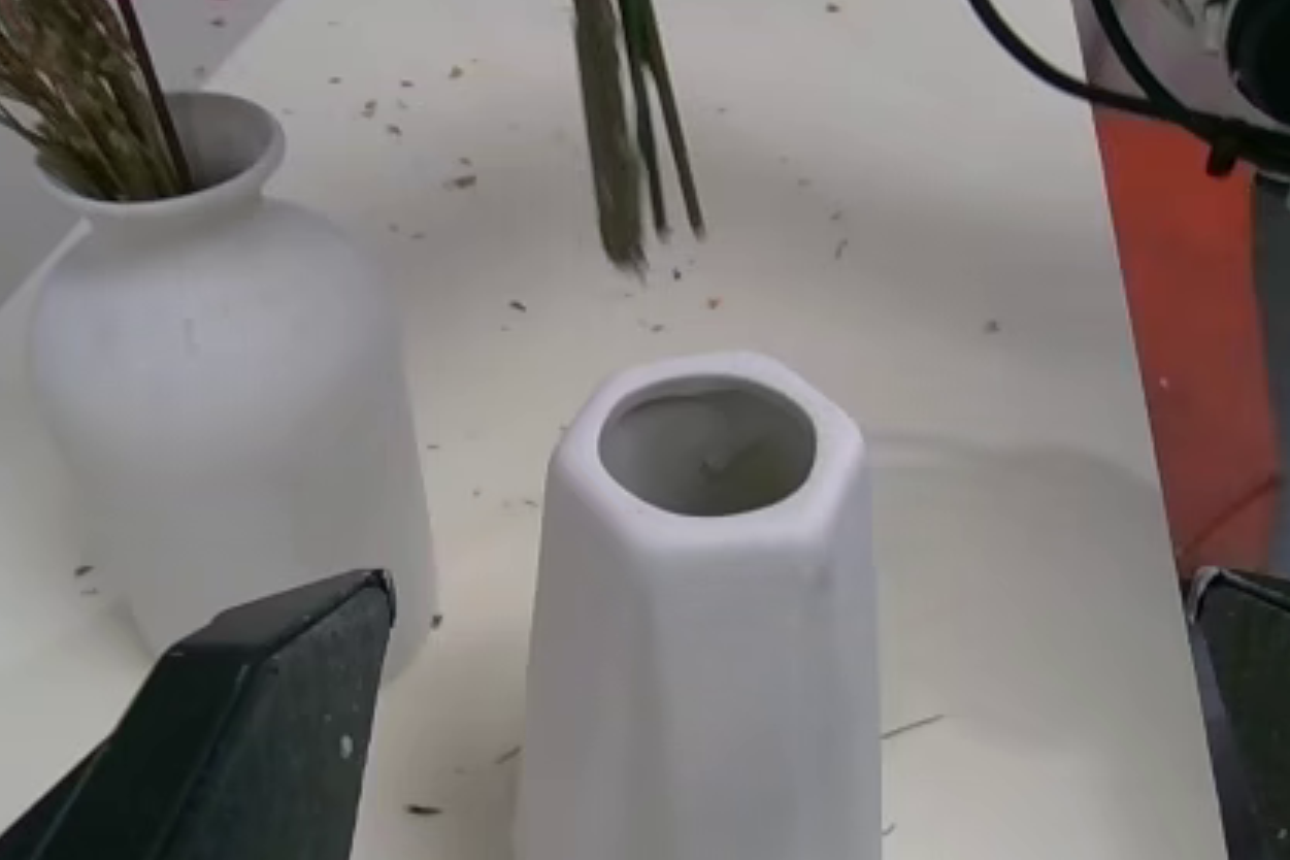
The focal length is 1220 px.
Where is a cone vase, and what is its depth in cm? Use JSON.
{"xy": [706, 700], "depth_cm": 16.4}
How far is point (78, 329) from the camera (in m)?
0.23
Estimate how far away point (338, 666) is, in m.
0.09
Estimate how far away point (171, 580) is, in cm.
26.0
